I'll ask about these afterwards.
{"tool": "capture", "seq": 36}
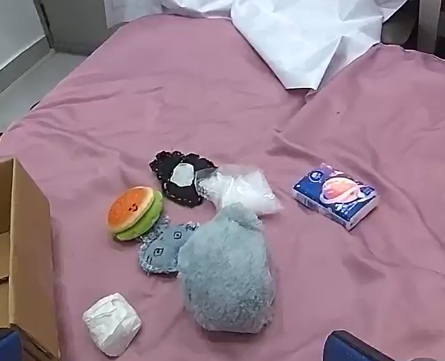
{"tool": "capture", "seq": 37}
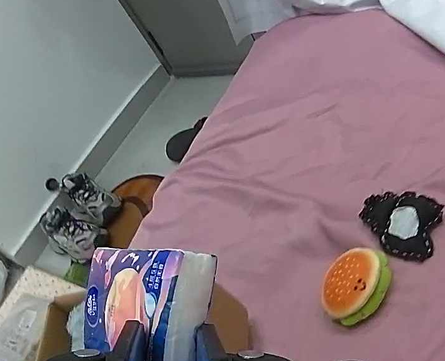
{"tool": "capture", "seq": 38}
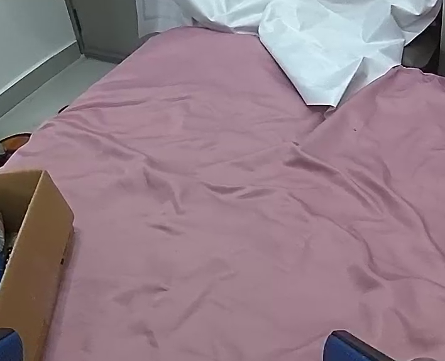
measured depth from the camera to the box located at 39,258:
0.41 m
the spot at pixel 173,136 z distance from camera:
0.62 m
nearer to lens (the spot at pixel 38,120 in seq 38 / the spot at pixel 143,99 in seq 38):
the spot at pixel 143,99 in seq 38
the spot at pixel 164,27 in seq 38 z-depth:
1.03 m
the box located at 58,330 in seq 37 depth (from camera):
0.38 m
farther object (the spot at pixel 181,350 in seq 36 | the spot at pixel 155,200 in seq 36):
the spot at pixel 155,200 in seq 36
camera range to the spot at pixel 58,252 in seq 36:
0.46 m
